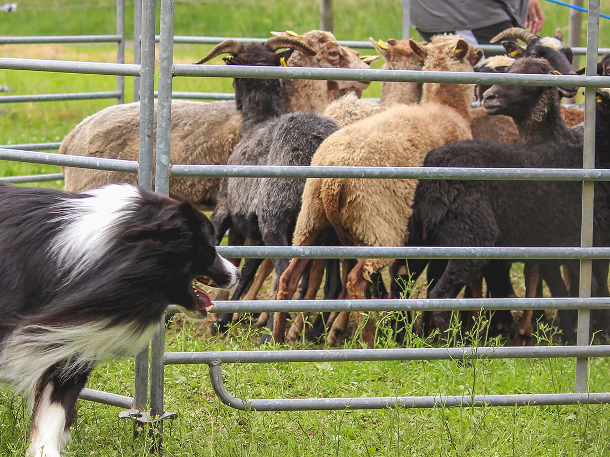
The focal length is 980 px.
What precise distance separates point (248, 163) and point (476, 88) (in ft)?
6.54

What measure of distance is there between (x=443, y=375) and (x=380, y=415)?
544 mm

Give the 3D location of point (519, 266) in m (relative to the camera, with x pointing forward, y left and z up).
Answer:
(7.50, -1.59, -0.28)

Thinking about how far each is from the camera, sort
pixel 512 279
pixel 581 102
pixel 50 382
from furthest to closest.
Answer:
pixel 581 102 > pixel 512 279 > pixel 50 382

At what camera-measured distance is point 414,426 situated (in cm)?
393

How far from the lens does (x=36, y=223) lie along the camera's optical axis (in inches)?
133

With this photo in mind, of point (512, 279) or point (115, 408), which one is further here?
point (512, 279)

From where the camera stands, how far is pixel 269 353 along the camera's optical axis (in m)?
3.82

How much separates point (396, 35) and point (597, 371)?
12.3m

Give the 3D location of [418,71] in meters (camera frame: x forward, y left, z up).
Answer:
(3.87, -0.44, 0.61)

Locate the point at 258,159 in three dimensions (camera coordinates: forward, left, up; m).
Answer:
(5.81, 0.28, 0.41)

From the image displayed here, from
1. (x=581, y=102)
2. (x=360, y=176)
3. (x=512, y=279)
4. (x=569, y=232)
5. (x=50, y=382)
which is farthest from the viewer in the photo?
(x=581, y=102)

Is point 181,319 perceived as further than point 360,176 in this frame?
Yes

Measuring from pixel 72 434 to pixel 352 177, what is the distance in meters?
1.85

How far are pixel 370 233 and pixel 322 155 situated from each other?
500mm

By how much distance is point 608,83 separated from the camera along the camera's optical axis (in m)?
4.15

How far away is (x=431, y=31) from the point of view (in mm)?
6892

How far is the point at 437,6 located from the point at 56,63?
12.5 feet

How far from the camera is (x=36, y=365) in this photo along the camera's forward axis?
329 cm

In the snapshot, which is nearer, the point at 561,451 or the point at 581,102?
the point at 561,451

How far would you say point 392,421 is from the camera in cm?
394

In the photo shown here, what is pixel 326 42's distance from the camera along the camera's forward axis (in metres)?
6.73

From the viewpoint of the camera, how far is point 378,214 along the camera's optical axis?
5.43 metres
